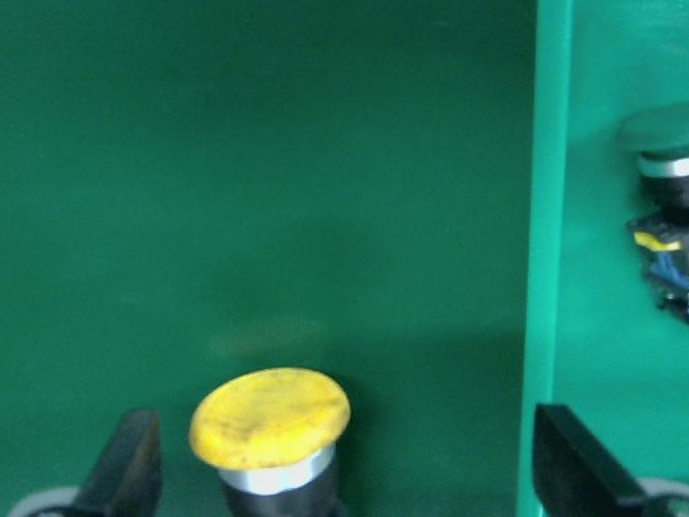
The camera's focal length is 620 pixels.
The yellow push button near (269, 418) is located 2.2 cm from the end effector's fingertips.
